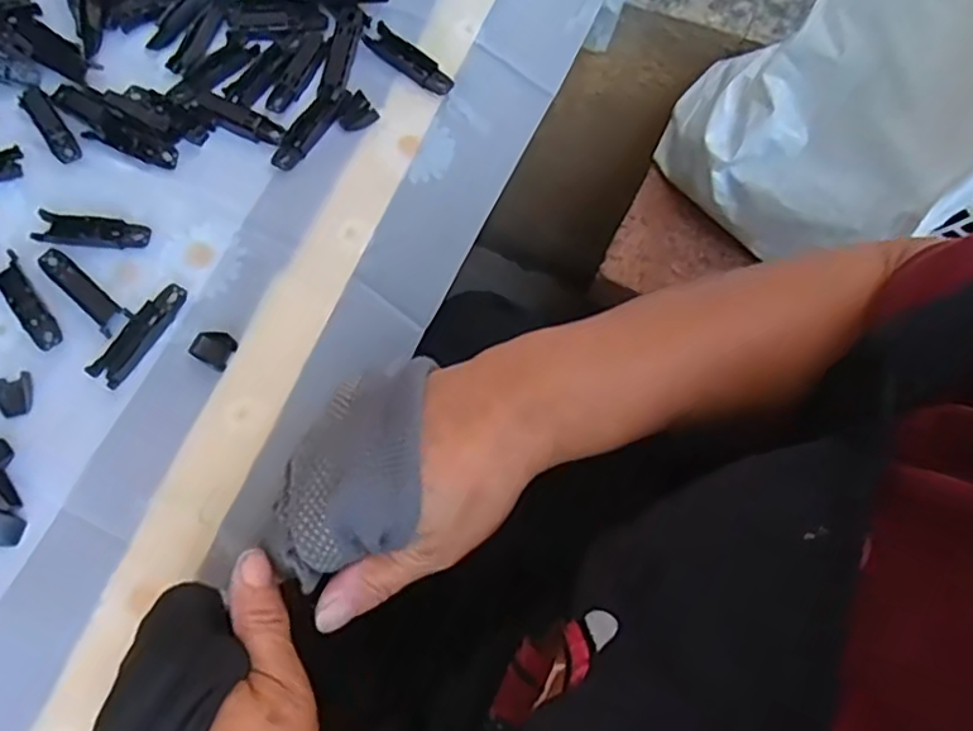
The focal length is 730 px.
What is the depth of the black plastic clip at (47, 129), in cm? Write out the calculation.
Edge pixels: (26, 89), (74, 161)
Physical size ~ 5.3 cm
Size in pixels = sqrt((74 - 26)**2 + (161 - 89)**2) = 87 px
Depth = focal length * physical size / size in pixels = 730 * 5.3 / 87 = 44.5 cm
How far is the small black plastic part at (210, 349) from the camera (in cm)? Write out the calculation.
Edge pixels: (194, 338), (229, 358)
Physical size ~ 2.2 cm
Size in pixels = sqrt((229 - 194)**2 + (358 - 338)**2) = 40 px
Depth = focal length * physical size / size in pixels = 730 * 2.2 / 40 = 40.2 cm
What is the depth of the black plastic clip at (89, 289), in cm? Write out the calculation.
Edge pixels: (45, 251), (121, 327)
Physical size ~ 5.9 cm
Size in pixels = sqrt((121 - 45)**2 + (327 - 251)**2) = 107 px
Depth = focal length * physical size / size in pixels = 730 * 5.9 / 107 = 40.3 cm
